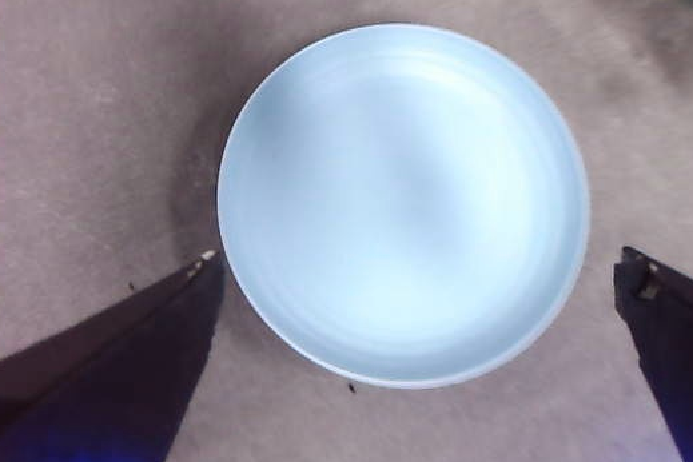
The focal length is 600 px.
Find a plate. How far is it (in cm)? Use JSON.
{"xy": [403, 199], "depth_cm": 34.8}
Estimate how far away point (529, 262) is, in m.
0.344
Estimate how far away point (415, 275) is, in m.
0.335
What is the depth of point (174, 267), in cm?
31.9
